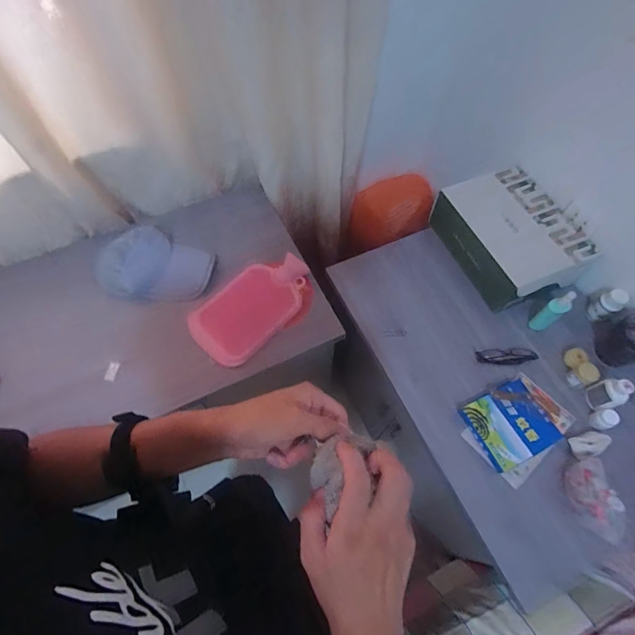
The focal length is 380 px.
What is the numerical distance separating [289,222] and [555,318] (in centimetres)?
78.5

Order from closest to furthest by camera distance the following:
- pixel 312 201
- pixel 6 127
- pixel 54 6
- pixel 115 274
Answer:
pixel 54 6 < pixel 6 127 < pixel 115 274 < pixel 312 201

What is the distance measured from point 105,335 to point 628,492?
1286mm

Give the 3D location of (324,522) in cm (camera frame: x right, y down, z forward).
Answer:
(0.5, 16.6, 30.9)

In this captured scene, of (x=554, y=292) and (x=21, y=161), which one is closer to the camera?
(x=21, y=161)

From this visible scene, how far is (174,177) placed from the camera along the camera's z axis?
102.2cm

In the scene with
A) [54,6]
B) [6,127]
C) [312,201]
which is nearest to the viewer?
[54,6]

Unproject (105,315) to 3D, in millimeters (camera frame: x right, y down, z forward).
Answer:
(-529, -4, 953)

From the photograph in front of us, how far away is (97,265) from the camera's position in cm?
100.1

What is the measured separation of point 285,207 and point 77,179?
538 millimetres

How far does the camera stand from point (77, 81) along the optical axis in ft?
2.633

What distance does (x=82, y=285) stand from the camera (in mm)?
1004

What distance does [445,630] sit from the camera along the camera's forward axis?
0.833 meters

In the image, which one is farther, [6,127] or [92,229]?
[92,229]

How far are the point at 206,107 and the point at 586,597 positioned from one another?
141.1cm

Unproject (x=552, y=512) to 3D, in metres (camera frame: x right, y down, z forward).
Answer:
(0.497, 0.412, 0.807)

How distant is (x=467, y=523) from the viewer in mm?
1127

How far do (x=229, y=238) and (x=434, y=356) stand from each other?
2.125 feet

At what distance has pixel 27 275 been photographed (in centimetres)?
104.1

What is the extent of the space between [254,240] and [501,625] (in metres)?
1.085

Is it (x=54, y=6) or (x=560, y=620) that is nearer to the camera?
(x=54, y=6)

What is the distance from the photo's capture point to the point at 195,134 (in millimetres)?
952

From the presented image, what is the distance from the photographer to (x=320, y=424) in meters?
0.340
